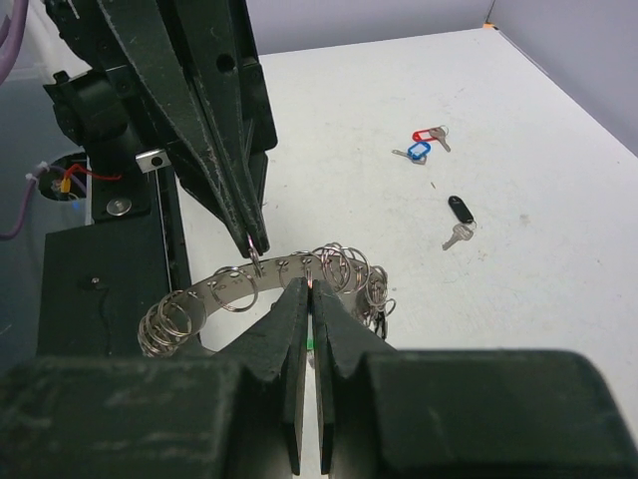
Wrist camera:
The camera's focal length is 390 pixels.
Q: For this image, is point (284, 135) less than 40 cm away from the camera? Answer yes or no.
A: No
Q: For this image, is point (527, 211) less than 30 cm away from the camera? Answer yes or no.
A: No
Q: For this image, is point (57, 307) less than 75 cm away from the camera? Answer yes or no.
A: Yes
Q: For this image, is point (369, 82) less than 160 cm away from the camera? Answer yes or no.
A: Yes
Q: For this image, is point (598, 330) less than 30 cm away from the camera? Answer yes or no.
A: No
